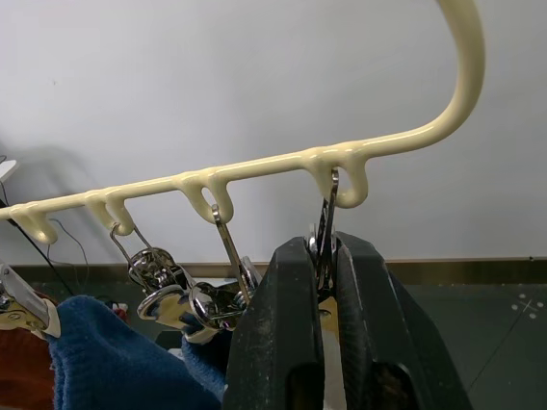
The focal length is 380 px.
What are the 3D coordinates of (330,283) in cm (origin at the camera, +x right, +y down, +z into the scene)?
(1.5, 2.0, 9.5)

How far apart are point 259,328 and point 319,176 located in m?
0.048

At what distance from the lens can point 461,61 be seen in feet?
0.251

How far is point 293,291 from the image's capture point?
0.073 m

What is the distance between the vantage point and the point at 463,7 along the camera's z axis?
0.069m

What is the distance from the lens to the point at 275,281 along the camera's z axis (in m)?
0.076

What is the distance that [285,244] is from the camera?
91 millimetres

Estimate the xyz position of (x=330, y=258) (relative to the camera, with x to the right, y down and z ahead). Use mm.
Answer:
(15, 14, 95)

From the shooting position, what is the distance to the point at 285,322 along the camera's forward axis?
66 millimetres

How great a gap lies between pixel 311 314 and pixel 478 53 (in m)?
0.061

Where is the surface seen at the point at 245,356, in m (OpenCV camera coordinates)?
(-0.005, 0.026, 0.064)

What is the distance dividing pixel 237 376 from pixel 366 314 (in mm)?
25

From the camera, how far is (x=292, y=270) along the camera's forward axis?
0.260 feet

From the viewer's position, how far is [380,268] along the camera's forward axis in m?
0.078

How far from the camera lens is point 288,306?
0.069 meters

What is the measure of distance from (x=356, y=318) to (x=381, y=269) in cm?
1.4
